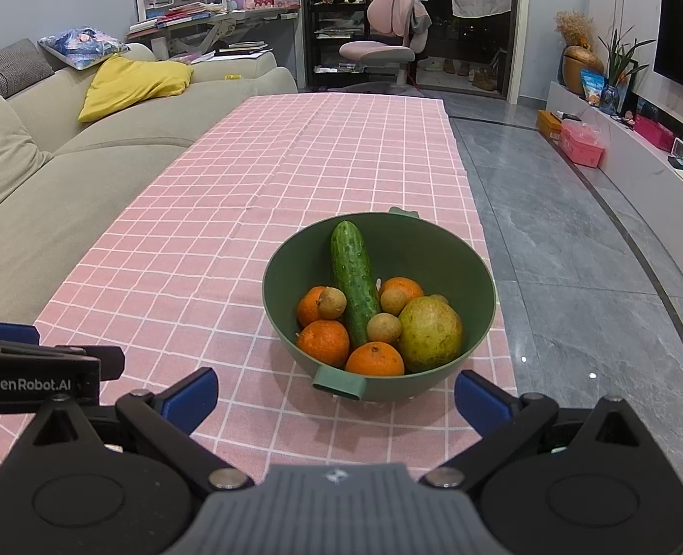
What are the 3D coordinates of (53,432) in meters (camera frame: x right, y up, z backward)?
(-0.071, -0.038, -0.064)

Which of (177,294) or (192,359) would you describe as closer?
(192,359)

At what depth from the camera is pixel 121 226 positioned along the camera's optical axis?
1.751 feet

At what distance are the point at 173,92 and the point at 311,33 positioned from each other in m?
1.79

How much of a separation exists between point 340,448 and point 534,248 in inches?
43.42

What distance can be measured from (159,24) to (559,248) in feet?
7.09

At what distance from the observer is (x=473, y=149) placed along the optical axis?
1765mm

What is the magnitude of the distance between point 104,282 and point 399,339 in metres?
0.39

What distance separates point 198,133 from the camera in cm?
89.6

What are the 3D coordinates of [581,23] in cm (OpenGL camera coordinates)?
(172.1, 183.0, -173.1)

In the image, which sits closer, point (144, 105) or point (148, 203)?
point (148, 203)

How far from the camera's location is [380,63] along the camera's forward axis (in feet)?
6.69

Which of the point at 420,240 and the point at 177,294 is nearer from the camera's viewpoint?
the point at 420,240

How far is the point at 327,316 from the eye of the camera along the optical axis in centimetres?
31.7

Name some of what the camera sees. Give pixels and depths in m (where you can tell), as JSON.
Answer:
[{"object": "yellow-green pear", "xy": [430, 333], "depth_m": 0.287}, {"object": "pink chair", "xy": [382, 51], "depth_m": 1.943}, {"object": "low TV shelf", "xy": [663, 170]}, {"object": "green bowl", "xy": [442, 253], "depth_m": 0.357}, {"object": "cucumber", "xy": [354, 278], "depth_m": 0.332}, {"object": "pink checked tablecloth", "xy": [245, 209], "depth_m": 0.542}]

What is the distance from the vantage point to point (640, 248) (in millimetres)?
1130

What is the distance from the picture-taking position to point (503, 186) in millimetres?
1467

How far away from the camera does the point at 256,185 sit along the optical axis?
0.60 m
